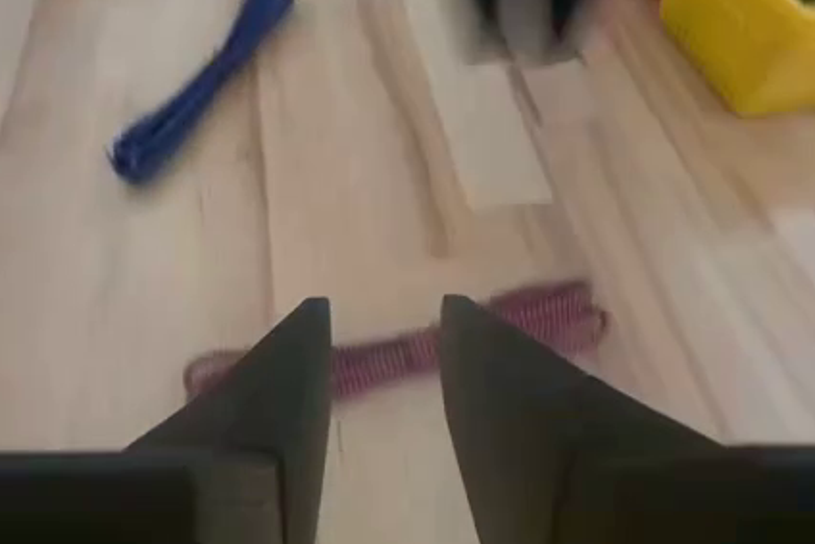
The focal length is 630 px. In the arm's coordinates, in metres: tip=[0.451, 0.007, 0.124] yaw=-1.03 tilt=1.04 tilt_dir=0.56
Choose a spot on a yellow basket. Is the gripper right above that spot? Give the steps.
Yellow basket: at (787, 54)
Where the gripper would land: (370, 516)
Error right in the picture ≈ 0.192 m
Error up in the picture ≈ 0.178 m
Picture right, in the arm's axes = (cos(yaw), sin(yaw)) = (cos(-1.03), sin(-1.03)) = (0.515, -0.857)
Picture up, in the arm's axes = (-sin(yaw), cos(yaw)) = (0.857, 0.515)
Move = error right * picture right + error up * picture up = 0.192 * (0.515, -0.857) + 0.178 * (0.857, 0.515) = (0.251, -0.073) m
Goal = tip + move = (0.451, 0.007) + (0.251, -0.073) = (0.702, -0.066) m
Distance to move = sqrt(0.251^2 + (-0.073)^2) = 0.261 m
Lined up (within 0.02 m)? 0.261 >= 0.02, so no
